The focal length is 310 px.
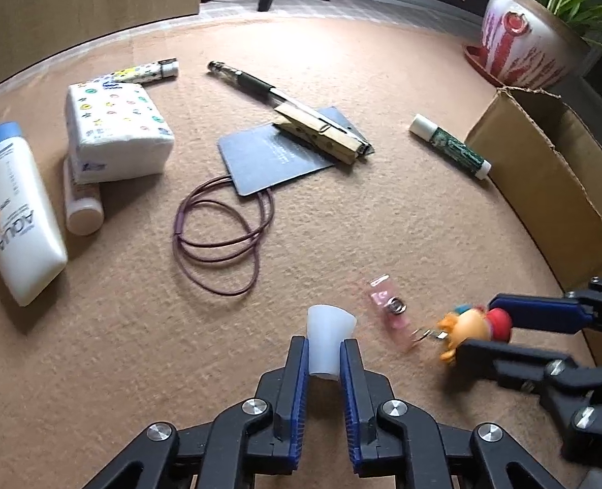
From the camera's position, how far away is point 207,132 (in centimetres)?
18.4

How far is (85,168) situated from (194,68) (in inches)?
5.78

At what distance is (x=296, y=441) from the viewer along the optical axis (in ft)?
0.23

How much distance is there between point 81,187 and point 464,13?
89.9 centimetres

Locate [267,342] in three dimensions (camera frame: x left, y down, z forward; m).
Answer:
(0.015, 0.042, 0.130)

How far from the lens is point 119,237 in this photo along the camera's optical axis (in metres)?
0.14

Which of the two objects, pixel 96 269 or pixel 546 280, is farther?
pixel 546 280

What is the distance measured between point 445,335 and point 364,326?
40mm

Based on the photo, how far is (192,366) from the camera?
4.69 inches

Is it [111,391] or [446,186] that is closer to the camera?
[111,391]

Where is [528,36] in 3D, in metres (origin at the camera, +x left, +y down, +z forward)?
(-0.276, -0.271, 0.247)

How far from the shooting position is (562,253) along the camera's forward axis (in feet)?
0.56

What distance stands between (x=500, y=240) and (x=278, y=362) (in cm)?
17.1

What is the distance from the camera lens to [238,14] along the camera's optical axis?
298mm

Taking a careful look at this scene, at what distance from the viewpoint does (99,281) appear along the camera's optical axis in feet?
0.42

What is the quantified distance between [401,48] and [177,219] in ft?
1.11

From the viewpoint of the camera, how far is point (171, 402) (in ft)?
0.36

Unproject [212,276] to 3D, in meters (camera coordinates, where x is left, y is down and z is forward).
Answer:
(0.041, 0.014, 0.140)

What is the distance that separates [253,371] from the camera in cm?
12.3

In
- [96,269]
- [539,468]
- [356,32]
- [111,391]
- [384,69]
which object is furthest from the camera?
[356,32]

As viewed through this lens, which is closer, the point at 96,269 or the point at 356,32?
the point at 96,269

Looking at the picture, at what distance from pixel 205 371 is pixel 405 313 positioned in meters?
0.10

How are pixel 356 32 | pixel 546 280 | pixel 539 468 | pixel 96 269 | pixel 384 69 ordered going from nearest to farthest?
pixel 539 468 → pixel 96 269 → pixel 546 280 → pixel 384 69 → pixel 356 32
